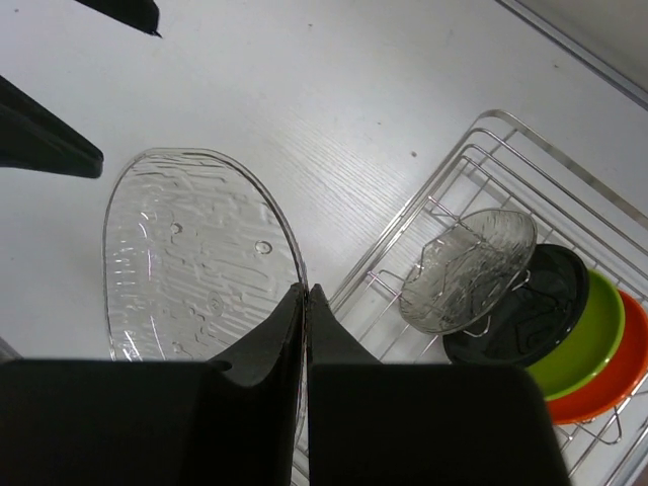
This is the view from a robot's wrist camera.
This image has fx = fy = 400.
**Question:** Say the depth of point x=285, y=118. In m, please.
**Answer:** I'd estimate 0.477 m.

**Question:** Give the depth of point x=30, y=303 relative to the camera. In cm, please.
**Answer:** 46.8 cm.

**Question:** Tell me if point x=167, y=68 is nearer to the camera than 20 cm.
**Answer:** nope

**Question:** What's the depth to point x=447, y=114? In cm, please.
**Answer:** About 47.2 cm from the camera.

